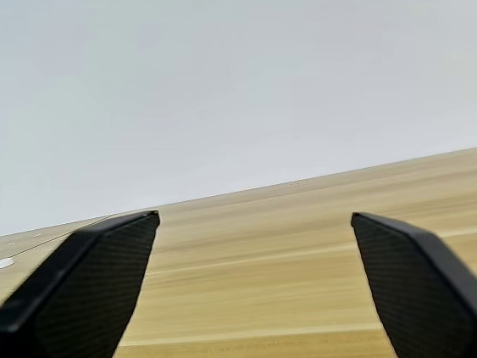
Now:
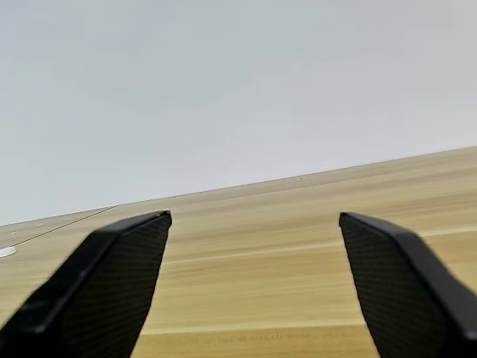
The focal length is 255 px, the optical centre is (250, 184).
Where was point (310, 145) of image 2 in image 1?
[307, 150]
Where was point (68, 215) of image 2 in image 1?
[66, 225]
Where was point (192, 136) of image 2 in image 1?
[189, 143]
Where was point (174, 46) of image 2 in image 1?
[170, 55]
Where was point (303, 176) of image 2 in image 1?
[301, 180]
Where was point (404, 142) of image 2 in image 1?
[400, 146]
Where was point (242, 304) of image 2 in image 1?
[239, 311]
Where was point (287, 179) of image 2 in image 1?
[285, 184]
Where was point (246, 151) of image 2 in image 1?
[243, 157]
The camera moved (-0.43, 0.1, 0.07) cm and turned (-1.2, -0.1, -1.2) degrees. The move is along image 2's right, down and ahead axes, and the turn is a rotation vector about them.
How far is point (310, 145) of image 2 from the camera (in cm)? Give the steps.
In image 1: (307, 150)
Lens distortion: small
Corrected for the turn = (307, 150) rotated by (1.2, 0.1, 1.2) degrees = (308, 146)
Parallax in x = 308 − 310 = -2 px, too small to triangulate
Depth ≈ 53.3 cm
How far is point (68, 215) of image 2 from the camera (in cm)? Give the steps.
In image 1: (66, 225)
Lens distortion: small
Corrected for the turn = (66, 225) rotated by (1.2, 0.1, 1.2) degrees = (66, 216)
Parallax in x = 66 − 68 = -2 px, too small to triangulate
Depth ≈ 63.6 cm
